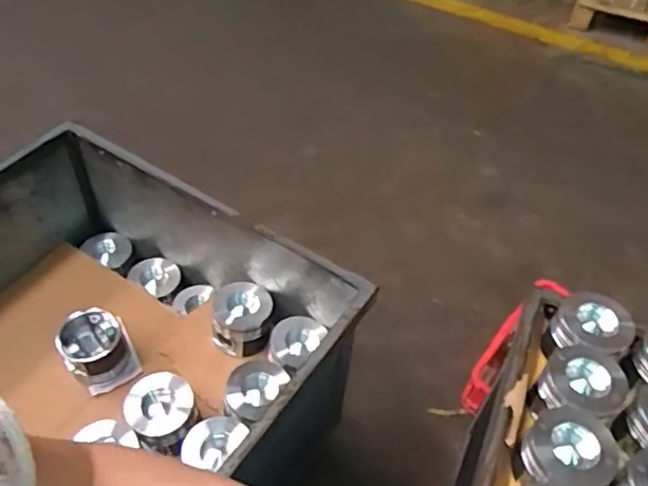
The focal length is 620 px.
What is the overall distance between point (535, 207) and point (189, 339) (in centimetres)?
157.9

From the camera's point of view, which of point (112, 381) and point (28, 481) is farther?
point (112, 381)

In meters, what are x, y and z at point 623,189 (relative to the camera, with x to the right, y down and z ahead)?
(1.060, -0.189, 2.214)

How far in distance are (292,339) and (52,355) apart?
1.662 ft

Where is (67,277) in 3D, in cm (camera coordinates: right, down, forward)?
(-54.7, 7.3, 131.2)

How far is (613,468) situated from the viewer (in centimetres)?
82.2

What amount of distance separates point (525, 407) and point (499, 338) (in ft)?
2.217

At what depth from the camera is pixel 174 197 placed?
1223mm

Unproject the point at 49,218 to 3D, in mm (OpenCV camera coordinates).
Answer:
(-602, -54, 1352)

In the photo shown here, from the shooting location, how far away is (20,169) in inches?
49.32

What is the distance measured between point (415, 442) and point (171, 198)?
2.994ft

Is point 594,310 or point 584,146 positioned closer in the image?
point 594,310

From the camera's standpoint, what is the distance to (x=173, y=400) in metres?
1.046

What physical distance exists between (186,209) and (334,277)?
0.351 metres

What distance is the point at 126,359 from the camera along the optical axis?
1160 millimetres

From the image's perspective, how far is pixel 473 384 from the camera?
1.602m

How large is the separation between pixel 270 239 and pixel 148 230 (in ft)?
1.267

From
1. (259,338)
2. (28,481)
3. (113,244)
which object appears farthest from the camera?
(113,244)

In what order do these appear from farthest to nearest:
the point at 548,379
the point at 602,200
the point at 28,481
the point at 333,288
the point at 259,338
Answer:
1. the point at 602,200
2. the point at 259,338
3. the point at 333,288
4. the point at 548,379
5. the point at 28,481

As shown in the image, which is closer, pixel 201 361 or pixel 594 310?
pixel 594 310

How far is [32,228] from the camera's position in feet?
4.172

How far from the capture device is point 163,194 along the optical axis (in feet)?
4.078

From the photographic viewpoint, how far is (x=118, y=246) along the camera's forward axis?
1.444 meters
